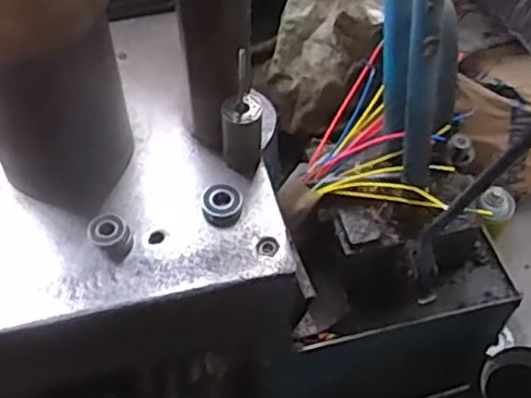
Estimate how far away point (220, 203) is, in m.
0.637
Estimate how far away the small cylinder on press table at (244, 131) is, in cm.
65.7
